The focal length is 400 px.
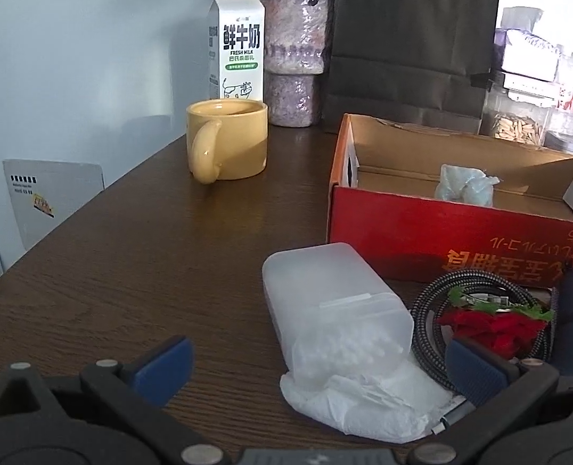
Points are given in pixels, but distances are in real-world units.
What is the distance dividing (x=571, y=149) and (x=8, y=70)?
1.344m

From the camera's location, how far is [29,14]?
76.0cm

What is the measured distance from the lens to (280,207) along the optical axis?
399 millimetres

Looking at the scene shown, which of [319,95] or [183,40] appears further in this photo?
[183,40]

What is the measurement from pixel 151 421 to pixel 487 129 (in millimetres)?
661

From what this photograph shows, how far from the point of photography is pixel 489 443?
0.058 metres

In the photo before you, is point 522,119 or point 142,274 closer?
point 142,274

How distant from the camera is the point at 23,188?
101.9 centimetres

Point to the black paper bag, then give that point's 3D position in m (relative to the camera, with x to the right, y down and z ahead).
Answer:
[416,41], at (0.198, -0.303, 0.551)

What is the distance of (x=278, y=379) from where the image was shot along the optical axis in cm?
21.3

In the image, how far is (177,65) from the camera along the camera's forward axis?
2.507 feet

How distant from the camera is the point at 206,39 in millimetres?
725

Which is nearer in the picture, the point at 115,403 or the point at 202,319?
the point at 115,403

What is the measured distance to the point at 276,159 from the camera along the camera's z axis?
20.35 inches

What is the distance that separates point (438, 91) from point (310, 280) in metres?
0.492

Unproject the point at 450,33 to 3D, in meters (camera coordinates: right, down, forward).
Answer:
(0.250, -0.315, 0.528)

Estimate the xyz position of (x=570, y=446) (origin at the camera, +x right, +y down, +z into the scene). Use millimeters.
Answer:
(48, 37, 48)

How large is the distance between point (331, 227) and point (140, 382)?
0.200m
